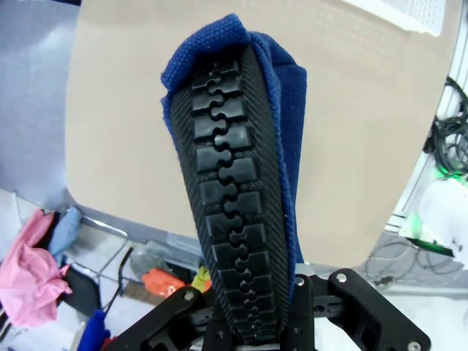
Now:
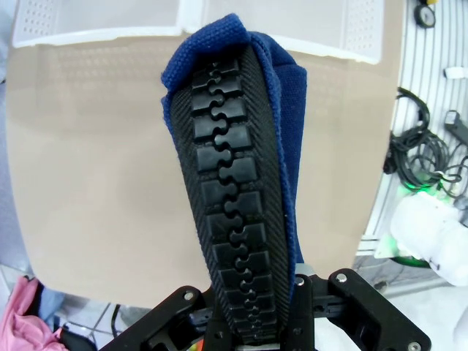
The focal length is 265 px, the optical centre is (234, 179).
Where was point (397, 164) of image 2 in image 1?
[435, 145]
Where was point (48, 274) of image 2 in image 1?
[83, 188]
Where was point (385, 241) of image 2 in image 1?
[411, 221]
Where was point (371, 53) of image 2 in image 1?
[434, 23]
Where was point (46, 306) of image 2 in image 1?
[57, 241]
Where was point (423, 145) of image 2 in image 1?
[459, 135]
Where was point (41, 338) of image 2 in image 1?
[46, 272]
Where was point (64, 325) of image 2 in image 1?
[71, 264]
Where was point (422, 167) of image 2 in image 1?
[456, 155]
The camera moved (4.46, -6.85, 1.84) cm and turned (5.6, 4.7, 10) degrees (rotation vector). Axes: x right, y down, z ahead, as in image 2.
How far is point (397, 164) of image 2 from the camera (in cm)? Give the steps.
In image 1: (435, 145)
Lens distortion: too large to triangulate
Estimated depth ≈ 48.5 cm
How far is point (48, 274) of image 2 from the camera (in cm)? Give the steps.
In image 1: (83, 188)
Lens distortion: too large to triangulate
Estimated depth ≈ 39.0 cm
